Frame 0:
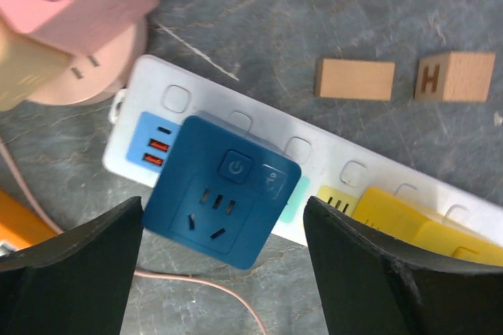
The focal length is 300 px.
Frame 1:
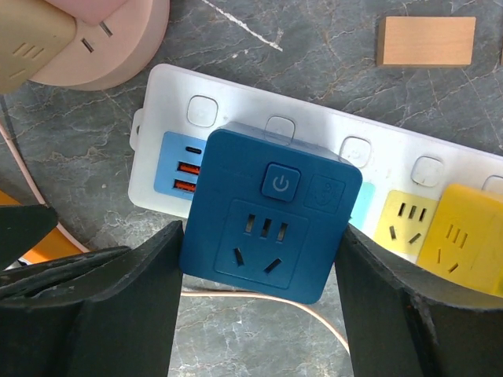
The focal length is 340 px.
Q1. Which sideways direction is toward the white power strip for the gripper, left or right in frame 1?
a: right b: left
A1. a: right

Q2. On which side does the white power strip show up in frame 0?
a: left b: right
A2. a: left

